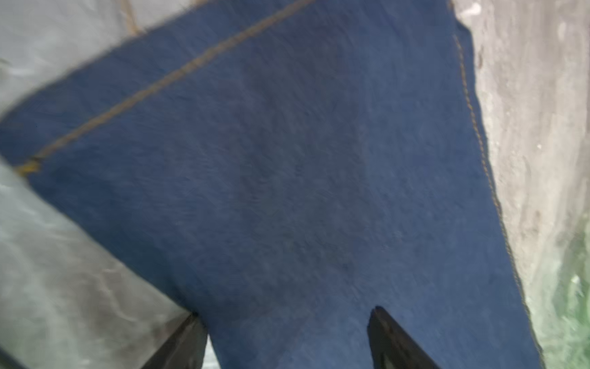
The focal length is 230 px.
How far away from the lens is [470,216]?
0.497ft

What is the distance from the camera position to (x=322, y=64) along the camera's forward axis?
0.324 ft

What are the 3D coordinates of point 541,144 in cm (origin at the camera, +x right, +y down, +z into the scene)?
(17.7, -2.7, 17.1)

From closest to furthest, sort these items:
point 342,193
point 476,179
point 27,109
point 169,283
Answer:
point 27,109, point 169,283, point 342,193, point 476,179

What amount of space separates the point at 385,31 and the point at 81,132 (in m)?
0.13

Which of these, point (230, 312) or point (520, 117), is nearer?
point (230, 312)

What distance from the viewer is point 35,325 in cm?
7.3

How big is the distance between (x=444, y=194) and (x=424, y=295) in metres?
0.06

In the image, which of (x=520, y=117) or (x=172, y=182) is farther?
(x=520, y=117)

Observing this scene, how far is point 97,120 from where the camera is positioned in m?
0.07

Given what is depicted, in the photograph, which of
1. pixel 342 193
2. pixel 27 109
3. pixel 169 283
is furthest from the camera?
pixel 342 193

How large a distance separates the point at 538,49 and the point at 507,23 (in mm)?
36

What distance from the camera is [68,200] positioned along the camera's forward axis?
0.237 ft

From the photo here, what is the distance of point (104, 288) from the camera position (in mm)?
79

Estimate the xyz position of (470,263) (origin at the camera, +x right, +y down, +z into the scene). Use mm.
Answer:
(118, 50, 156)

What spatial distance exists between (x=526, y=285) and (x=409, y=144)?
180 millimetres

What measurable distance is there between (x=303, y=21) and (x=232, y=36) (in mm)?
30

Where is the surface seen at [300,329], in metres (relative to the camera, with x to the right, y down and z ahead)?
(0.002, 0.066, 0.109)

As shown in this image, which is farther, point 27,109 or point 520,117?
point 520,117

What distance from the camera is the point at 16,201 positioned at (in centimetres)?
6.8

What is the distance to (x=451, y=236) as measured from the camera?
0.15 meters

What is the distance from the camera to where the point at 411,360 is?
2.56 inches

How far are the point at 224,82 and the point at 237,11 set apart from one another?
0.078 ft
